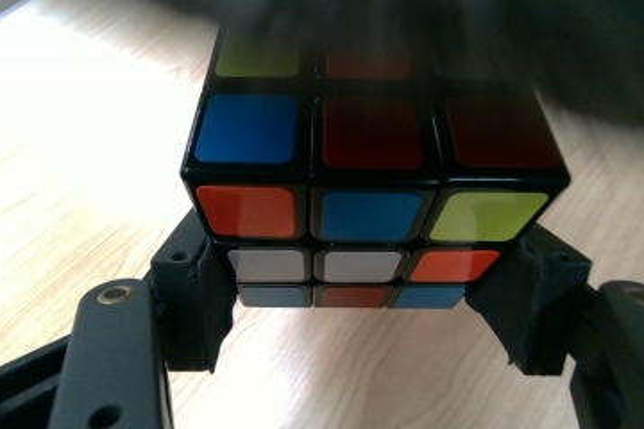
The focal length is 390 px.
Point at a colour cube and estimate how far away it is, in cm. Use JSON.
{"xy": [374, 170], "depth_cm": 6.2}
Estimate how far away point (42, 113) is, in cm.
26.6
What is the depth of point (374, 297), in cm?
9.8
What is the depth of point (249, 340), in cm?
14.9
